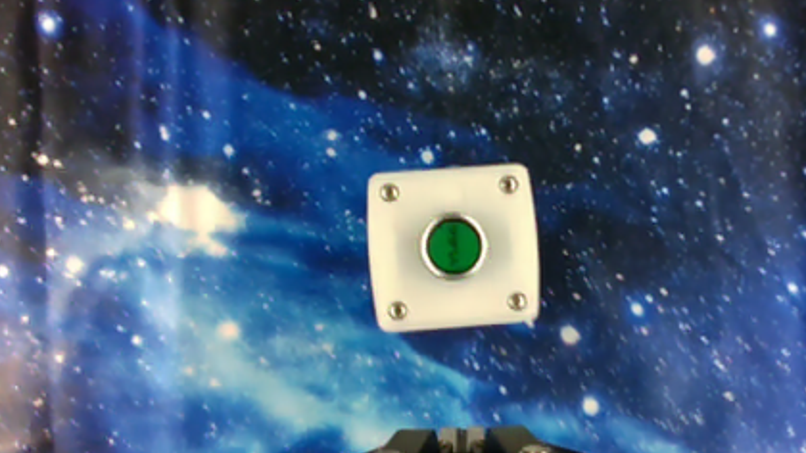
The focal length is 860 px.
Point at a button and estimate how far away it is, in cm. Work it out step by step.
Pixel: (453, 246)
Edges: (454, 215), (454, 277)
Size in pixels = 277 − 215 = 62 px
Actual size ≈ 2.6 cm
Distance = focal length × actual size ÷ size in pixels = 860 × 2.6 ÷ 62 = 36.1 cm
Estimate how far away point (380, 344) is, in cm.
44.3
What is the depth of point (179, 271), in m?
0.439
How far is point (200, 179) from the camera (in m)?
0.441
